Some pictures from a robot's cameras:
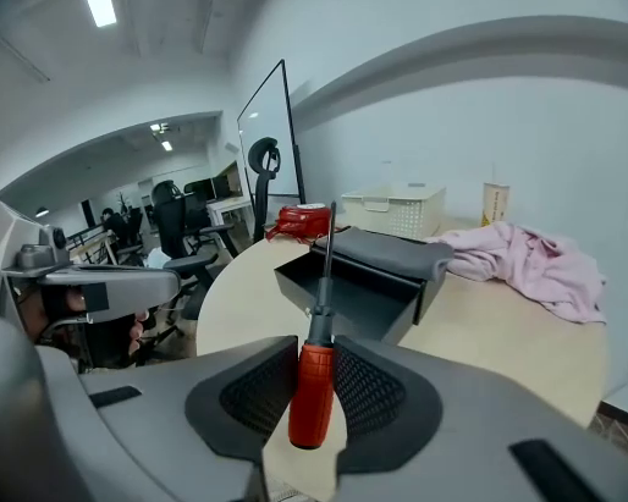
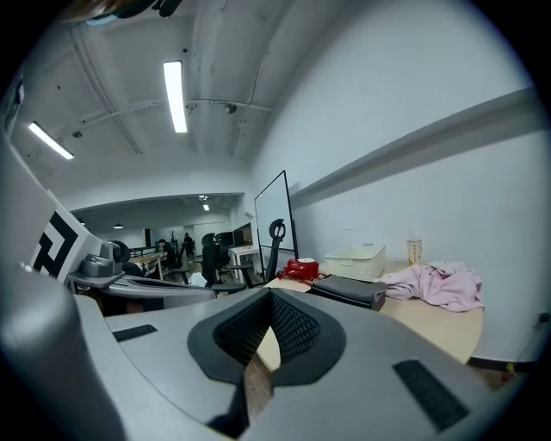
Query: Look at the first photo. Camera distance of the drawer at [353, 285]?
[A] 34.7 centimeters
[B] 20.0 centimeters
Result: [A]
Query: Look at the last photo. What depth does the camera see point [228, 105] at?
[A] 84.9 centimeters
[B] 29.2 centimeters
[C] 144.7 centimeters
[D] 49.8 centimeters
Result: [C]
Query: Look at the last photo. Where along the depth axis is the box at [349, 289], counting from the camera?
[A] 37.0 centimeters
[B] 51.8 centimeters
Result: [A]
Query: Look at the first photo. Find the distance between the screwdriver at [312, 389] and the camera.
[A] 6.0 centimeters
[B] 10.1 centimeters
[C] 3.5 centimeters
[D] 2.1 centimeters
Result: [B]
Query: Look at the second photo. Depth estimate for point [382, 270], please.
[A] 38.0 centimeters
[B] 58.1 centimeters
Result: [B]
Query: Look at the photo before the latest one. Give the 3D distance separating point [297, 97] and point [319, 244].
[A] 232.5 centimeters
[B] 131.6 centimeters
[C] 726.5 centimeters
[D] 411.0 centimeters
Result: [B]
